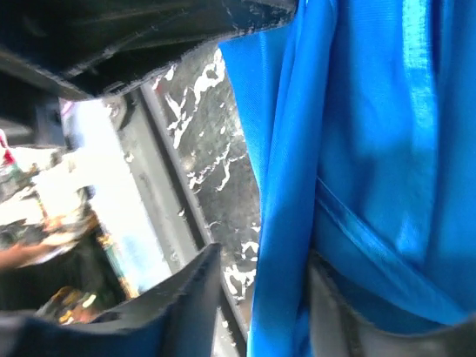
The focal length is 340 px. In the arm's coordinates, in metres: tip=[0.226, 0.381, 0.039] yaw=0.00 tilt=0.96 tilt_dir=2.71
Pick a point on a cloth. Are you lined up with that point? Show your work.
Cloth: pixel (387, 109)
Going straight down, the gripper lands at: (309, 229)
Gap right in the image ~ 0.034 m
Gap up in the image ~ 0.064 m
Image right, in the arm's axes = (cos(yaw), sin(yaw)) = (cos(0.00), sin(0.00)) = (1.000, 0.000)
Image up, in the arm's axes = (-sin(yaw), cos(yaw)) = (0.000, 1.000)
Move = gap right * image right + gap up * image up = 0.034 * (1.000, 0.000) + 0.064 * (0.000, 1.000) = (0.034, 0.064) m
Target = tip + move = (0.226, 0.381) + (0.034, 0.064) = (0.260, 0.445) m
Length of the move = sqrt(0.034**2 + 0.064**2) = 0.072 m
Lined up (within 0.02 m)? 0.072 >= 0.02, so no
